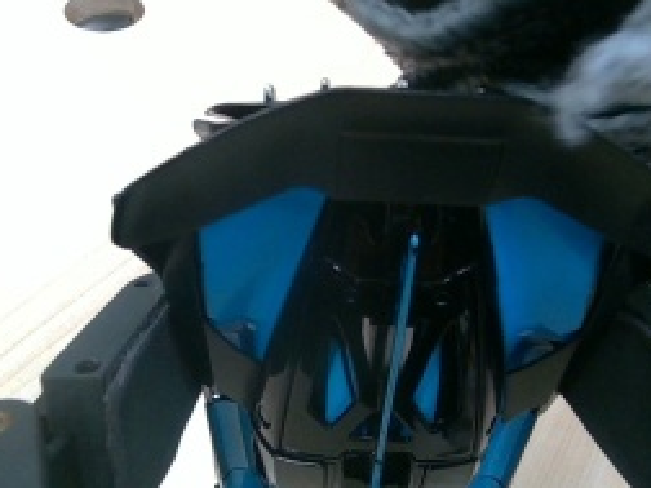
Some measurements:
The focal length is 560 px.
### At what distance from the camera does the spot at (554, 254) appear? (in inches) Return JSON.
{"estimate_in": 3}

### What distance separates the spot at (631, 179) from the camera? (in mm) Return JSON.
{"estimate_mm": 65}

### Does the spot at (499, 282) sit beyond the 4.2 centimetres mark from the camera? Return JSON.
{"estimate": true}

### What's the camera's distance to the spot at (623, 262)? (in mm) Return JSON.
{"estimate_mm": 76}

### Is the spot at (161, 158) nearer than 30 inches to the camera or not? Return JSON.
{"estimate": true}

